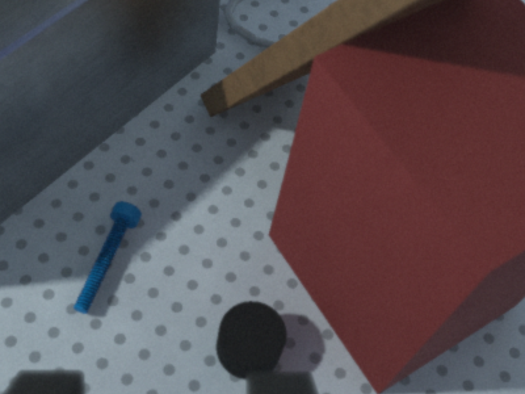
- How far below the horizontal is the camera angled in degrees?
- Roughly 60°
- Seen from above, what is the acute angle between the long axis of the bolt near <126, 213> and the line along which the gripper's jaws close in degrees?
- Roughly 72°
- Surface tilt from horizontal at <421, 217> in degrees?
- Roughly 90°
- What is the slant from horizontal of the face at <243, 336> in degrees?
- Roughly 0°
